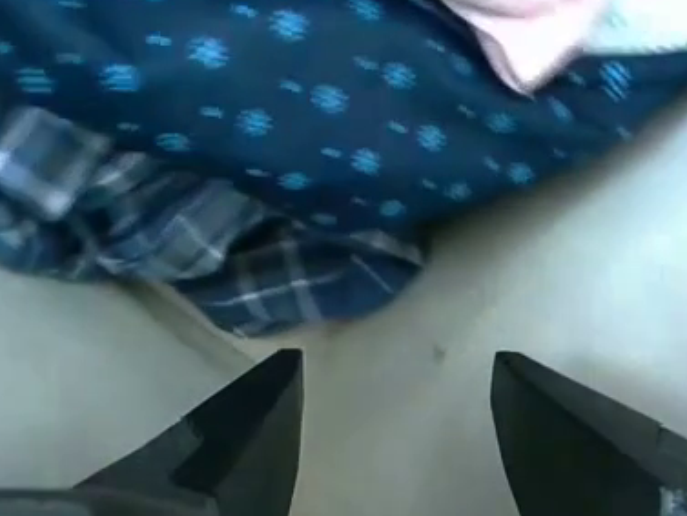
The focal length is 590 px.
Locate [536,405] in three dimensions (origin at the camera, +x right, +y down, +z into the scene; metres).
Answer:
(0.027, 0.021, 0.083)

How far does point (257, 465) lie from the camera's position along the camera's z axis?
0.072 metres

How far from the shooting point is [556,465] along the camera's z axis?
0.254 ft

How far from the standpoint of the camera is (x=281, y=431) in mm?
86

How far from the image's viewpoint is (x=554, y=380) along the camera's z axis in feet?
0.288

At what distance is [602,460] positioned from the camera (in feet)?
0.220

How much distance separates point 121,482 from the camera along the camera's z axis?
5.9 cm

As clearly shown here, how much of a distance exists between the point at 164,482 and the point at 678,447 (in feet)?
0.188

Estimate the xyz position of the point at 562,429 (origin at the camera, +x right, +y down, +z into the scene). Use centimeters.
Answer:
(2.8, 2.2, 7.6)

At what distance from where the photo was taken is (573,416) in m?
0.075

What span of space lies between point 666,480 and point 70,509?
2.17 inches

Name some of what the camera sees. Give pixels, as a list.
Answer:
- blue-white plaid shirt (177, 237)

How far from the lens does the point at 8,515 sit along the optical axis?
0.110 feet

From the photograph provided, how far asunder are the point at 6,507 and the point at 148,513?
0.011 meters
